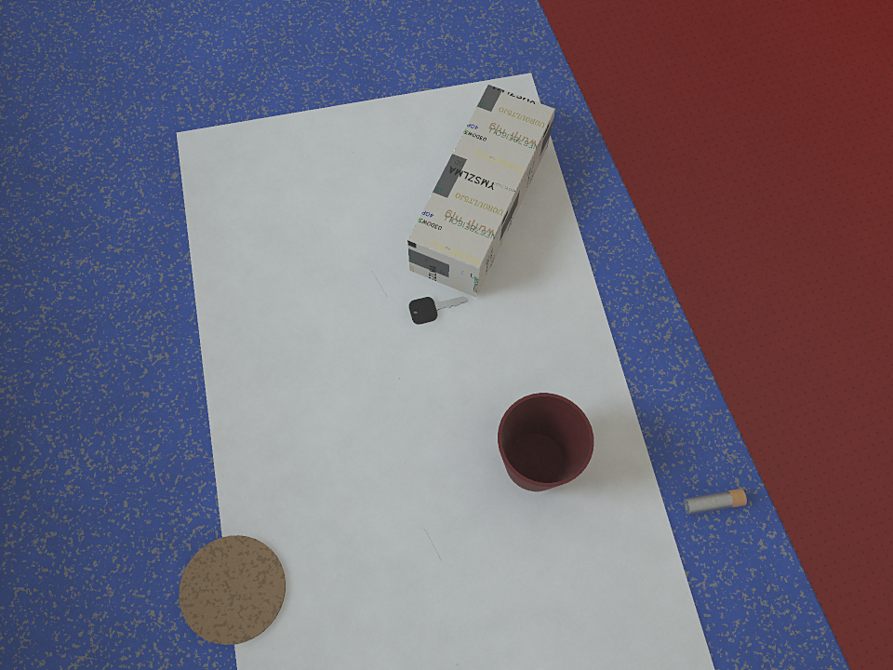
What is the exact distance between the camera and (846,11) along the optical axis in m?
1.833

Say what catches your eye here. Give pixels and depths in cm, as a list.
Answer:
- key (431, 308): 77.6 cm
- coaster (232, 590): 68.2 cm

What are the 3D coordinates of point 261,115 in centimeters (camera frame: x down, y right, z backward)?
(-22.4, -18.9, -85.9)

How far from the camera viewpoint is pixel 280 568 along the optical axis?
2.259 feet

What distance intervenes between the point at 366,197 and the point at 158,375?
0.258 metres

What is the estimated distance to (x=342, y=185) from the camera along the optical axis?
0.828m

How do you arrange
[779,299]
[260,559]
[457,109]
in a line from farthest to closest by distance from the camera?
[779,299], [457,109], [260,559]

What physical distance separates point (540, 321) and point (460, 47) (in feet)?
1.061

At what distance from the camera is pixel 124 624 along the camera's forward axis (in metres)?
0.676

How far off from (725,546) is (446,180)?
0.398 metres

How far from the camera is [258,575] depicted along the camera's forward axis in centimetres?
68.6

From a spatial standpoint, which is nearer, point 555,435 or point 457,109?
point 555,435

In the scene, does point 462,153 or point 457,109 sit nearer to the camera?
point 462,153

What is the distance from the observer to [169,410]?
74.3cm

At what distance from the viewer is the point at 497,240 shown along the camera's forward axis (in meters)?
0.763

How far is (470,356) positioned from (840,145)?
128.5 centimetres

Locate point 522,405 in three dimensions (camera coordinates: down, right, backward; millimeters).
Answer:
(56, 61, -674)

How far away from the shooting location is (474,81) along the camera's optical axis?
878mm
